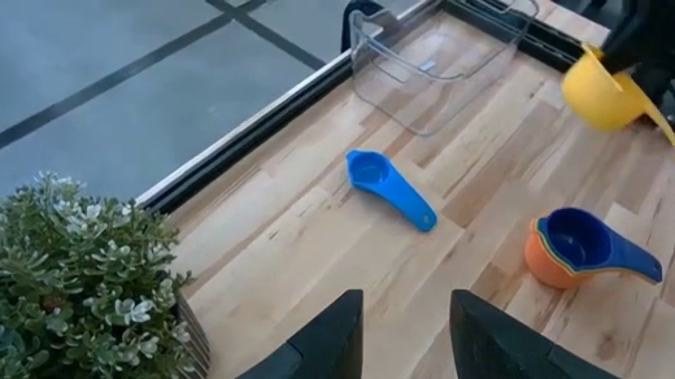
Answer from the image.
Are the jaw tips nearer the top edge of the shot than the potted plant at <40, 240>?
no
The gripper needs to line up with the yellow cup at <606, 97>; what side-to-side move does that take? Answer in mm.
right by 184mm
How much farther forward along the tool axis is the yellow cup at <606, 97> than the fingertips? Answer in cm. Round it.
27cm
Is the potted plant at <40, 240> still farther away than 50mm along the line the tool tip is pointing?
yes
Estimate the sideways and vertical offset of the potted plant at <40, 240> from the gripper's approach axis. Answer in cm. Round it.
left by 19cm, down by 2cm
